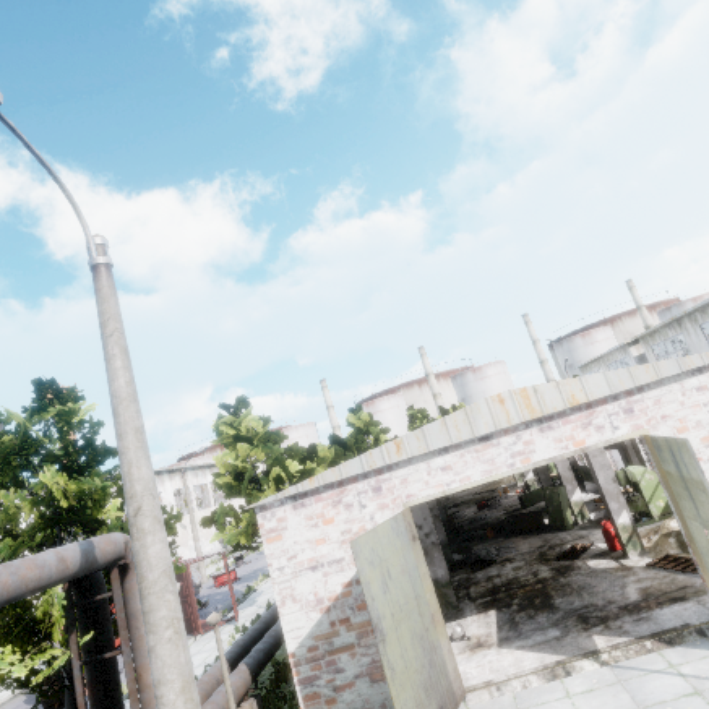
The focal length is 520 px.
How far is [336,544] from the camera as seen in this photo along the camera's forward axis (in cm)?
1232

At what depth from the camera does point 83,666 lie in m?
11.2

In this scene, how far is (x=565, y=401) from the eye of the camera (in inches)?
460

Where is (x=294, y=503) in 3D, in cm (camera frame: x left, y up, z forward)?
(138, -348, 1262)

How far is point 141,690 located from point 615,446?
21.4 metres

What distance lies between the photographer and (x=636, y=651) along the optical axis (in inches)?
428

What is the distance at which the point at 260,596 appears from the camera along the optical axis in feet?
98.7

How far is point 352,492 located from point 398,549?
1.85m

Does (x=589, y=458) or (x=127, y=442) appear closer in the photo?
(x=127, y=442)

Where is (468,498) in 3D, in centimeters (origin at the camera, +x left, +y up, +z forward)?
(-903, -1123, 4151)

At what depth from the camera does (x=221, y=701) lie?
12.4 m

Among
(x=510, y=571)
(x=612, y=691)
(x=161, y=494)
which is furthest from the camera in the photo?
(x=161, y=494)

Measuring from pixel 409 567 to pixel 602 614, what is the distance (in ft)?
18.2

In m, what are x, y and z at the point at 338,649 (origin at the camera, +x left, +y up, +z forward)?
(0.32, -6.45, 11.99)

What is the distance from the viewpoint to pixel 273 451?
26.2 metres

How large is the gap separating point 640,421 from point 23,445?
13706 millimetres

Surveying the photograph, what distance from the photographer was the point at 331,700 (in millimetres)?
11865

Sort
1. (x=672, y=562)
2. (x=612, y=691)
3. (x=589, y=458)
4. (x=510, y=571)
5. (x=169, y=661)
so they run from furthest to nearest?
(x=510, y=571) > (x=589, y=458) > (x=672, y=562) > (x=612, y=691) > (x=169, y=661)

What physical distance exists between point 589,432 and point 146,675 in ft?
33.8

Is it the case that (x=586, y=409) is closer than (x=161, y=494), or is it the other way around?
(x=586, y=409)

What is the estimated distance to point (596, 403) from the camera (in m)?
11.8

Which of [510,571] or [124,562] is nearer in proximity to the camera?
[124,562]

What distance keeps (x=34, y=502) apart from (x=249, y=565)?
36.5m
